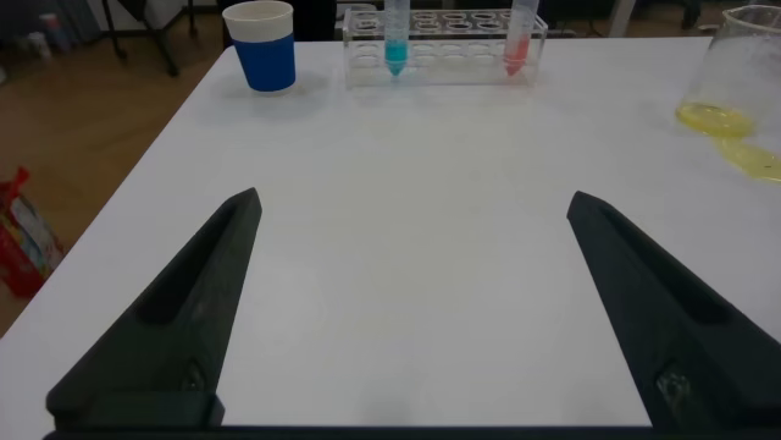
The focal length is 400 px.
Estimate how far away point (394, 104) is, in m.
0.465
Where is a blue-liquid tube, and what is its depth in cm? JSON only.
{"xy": [394, 18], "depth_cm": 44.5}
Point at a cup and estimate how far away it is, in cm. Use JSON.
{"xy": [259, 20], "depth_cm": 40.9}
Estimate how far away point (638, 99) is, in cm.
47.1
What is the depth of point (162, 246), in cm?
30.5
